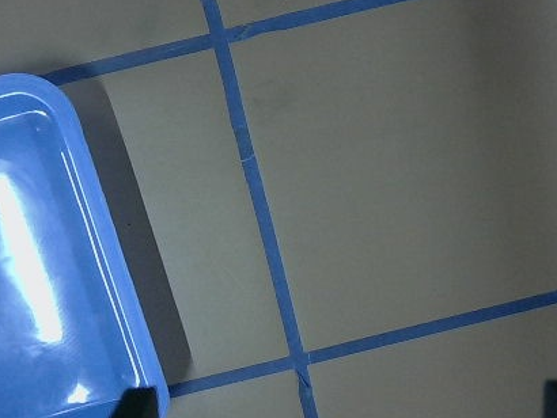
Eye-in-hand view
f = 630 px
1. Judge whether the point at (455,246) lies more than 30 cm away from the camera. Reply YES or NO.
YES
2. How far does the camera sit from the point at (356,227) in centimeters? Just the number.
45.2
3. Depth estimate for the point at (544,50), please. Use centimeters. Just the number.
42.6
